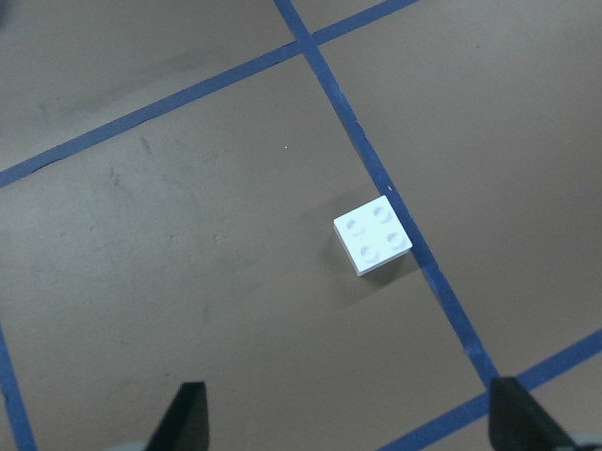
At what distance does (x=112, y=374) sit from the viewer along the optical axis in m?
0.258

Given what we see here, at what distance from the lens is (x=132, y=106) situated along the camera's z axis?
29.7 cm

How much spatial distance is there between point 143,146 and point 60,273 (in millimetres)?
89

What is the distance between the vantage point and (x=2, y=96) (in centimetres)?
30.4

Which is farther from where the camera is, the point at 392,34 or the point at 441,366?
the point at 392,34

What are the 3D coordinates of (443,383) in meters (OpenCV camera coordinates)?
(0.076, 0.084, 0.246)

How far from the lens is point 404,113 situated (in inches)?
11.21

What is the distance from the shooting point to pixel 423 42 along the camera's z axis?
295mm

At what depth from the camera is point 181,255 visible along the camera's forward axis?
27.2 cm

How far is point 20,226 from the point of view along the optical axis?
0.282 meters

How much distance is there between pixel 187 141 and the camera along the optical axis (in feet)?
0.948

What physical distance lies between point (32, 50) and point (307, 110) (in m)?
0.190

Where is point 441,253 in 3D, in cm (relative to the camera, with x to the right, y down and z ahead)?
(8.0, 1.6, 26.3)

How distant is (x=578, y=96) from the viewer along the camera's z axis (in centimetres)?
28.0

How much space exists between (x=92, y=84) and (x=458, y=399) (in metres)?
0.290

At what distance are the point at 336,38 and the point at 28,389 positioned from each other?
27.6cm

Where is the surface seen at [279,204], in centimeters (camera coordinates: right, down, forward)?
(-1.3, -1.2, 27.6)

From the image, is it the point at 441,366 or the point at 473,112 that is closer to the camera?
the point at 441,366

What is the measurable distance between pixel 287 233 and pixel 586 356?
0.175 m

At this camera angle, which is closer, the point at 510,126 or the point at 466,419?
the point at 466,419

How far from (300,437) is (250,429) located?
1.05 inches

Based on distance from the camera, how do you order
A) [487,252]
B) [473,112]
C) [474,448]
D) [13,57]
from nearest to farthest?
[474,448] → [487,252] → [473,112] → [13,57]

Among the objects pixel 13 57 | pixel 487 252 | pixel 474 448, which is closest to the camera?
pixel 474 448
